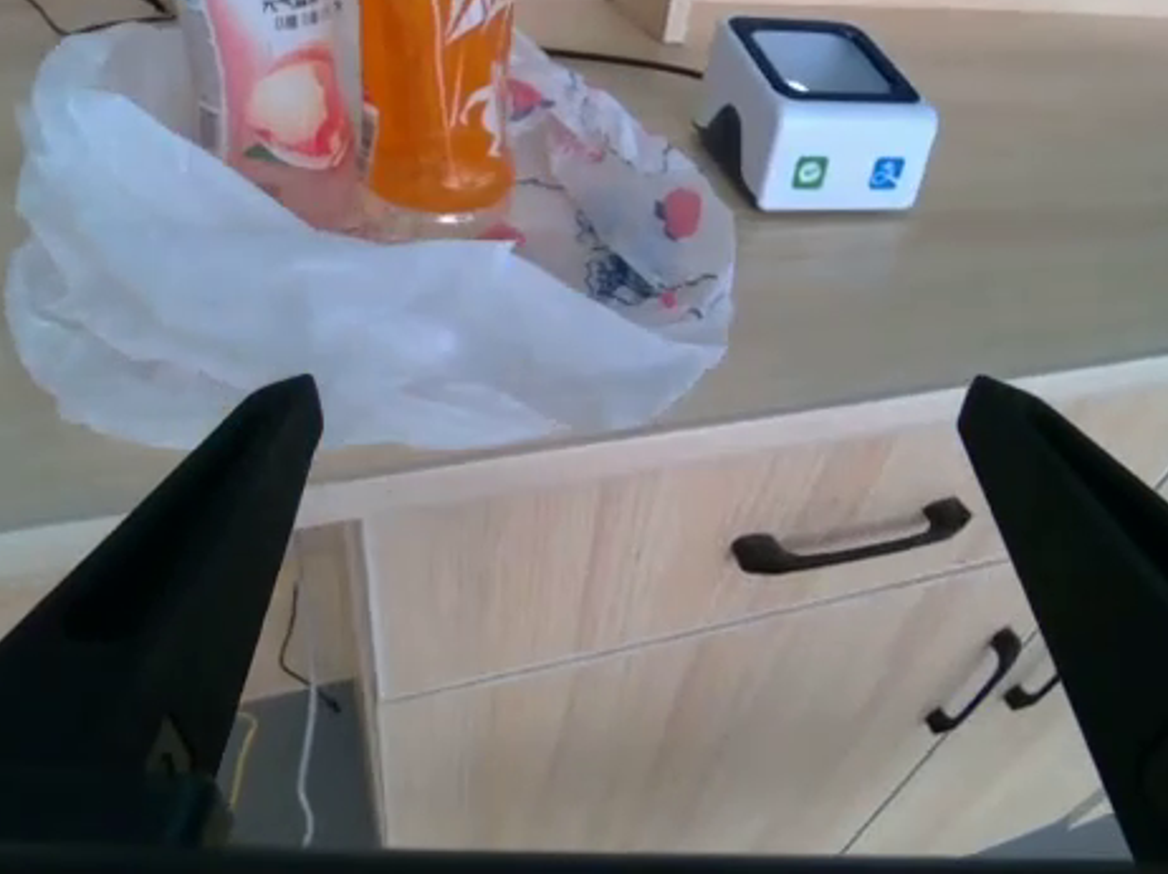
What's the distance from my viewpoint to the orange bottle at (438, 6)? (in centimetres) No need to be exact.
31cm.
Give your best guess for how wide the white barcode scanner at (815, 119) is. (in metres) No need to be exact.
0.13m
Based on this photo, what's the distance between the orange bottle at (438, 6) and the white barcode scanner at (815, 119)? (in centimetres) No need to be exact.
Approximately 20cm.
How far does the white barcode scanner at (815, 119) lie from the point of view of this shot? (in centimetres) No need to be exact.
Depth: 41cm.
